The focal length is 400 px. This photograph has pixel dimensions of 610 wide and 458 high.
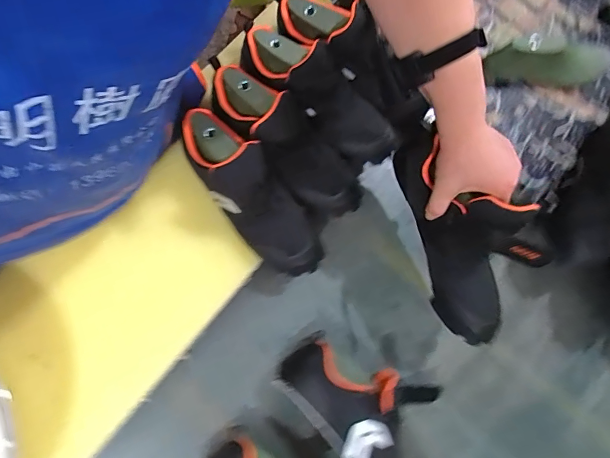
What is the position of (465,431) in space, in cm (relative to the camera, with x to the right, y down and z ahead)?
(22.6, 29.1, 65.4)

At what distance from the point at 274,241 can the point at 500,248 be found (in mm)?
260

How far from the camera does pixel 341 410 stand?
1.824 feet

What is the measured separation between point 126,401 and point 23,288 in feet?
0.71

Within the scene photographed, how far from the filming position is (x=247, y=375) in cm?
61.1

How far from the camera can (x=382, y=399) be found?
0.58m

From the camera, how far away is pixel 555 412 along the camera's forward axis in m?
0.66

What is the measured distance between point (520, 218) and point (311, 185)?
0.26m

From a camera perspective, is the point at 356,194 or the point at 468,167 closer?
the point at 468,167

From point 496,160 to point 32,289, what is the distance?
626 mm

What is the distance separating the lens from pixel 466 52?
16.73 inches

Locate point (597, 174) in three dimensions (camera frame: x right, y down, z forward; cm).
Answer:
(43.8, -8.7, 67.5)

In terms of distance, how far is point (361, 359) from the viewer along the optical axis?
2.068ft

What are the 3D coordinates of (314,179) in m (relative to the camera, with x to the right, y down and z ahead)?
(0.011, -0.073, 0.580)

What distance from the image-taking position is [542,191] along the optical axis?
0.68 meters

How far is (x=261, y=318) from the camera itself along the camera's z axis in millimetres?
623

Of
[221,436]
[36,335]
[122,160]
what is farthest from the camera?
[221,436]

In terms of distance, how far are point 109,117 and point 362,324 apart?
50.5cm

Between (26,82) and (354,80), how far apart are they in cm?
49.3

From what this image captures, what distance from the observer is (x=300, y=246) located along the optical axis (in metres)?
0.55

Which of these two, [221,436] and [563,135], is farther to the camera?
[563,135]

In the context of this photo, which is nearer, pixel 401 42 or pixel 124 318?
pixel 401 42

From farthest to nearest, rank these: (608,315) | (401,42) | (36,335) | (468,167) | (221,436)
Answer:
1. (608,315)
2. (221,436)
3. (36,335)
4. (468,167)
5. (401,42)
